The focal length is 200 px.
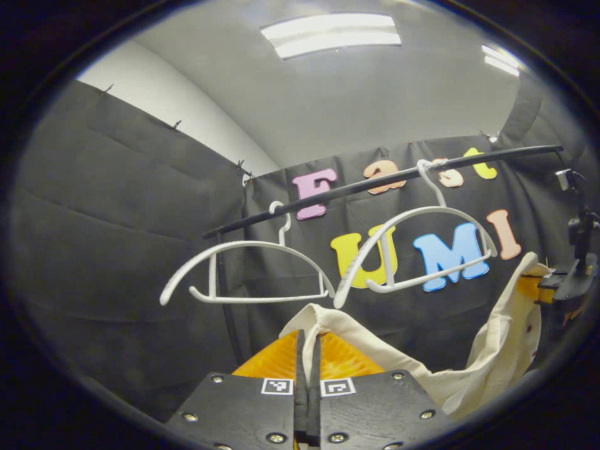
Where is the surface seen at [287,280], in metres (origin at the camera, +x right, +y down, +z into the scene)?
(-0.064, 0.308, 0.946)

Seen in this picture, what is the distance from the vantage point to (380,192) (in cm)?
103.4

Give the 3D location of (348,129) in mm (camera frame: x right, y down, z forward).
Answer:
(589, -1347, 2160)

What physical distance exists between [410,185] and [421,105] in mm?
1606

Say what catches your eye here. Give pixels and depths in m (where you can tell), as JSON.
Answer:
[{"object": "cream shirt", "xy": [487, 356]}, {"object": "rail", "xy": [381, 181], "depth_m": 0.299}]

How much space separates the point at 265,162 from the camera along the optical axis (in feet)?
8.05

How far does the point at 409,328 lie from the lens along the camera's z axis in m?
0.67

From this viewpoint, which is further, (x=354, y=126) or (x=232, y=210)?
(x=354, y=126)

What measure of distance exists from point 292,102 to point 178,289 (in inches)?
85.08

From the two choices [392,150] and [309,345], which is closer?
[309,345]

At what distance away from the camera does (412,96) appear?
1480mm

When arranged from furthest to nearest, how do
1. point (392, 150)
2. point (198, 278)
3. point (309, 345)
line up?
1. point (392, 150)
2. point (198, 278)
3. point (309, 345)

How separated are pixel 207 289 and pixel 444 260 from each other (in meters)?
1.11

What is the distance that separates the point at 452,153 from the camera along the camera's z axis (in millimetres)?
830

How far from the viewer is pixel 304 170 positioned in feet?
4.23

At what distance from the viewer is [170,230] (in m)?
0.74

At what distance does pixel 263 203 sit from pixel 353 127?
5.630ft

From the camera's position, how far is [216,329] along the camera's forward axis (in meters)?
0.74
